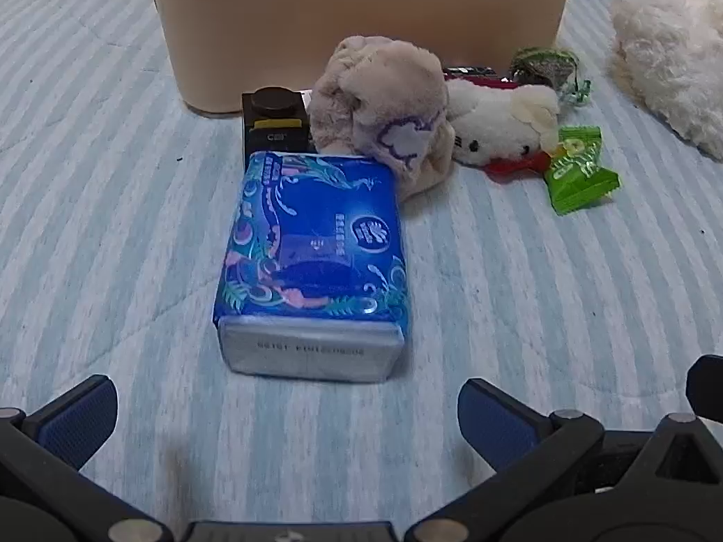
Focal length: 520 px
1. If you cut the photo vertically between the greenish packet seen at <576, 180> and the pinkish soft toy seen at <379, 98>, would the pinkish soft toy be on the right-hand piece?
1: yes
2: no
2: no
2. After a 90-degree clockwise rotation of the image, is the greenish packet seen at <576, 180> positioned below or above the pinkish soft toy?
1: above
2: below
2: below
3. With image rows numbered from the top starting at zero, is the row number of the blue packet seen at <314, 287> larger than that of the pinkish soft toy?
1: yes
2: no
1: yes
